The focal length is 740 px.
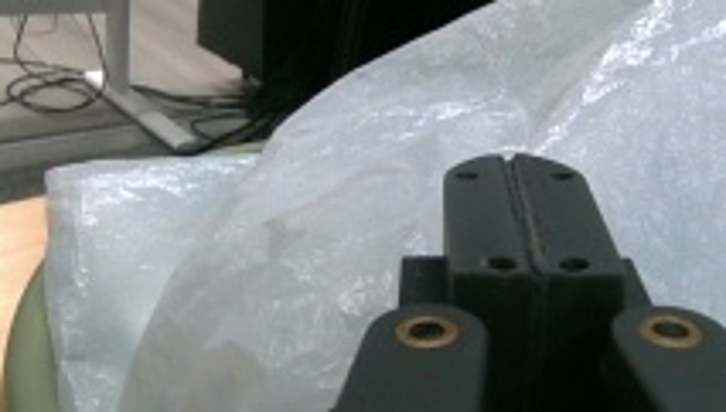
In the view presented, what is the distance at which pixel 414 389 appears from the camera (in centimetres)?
6.6

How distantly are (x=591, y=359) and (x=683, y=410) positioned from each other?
0.024 m

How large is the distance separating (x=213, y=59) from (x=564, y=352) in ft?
8.522

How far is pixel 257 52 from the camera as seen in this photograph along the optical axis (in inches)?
79.86

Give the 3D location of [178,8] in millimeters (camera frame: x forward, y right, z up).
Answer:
(2978, -688, 751)

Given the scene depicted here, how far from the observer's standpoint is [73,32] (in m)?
2.546

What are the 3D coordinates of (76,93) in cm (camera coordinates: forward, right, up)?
(217.3, -77.6, 30.6)

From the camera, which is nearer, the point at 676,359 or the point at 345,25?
the point at 676,359

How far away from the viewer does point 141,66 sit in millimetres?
2421

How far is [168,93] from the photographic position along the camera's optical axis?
7.500ft

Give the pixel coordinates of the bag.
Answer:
(693,90)

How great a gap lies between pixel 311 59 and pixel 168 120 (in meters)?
0.441

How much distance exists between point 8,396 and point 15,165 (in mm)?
1825

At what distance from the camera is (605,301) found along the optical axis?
0.274 ft

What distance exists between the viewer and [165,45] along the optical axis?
102.57 inches

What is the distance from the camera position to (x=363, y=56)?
171.7 centimetres
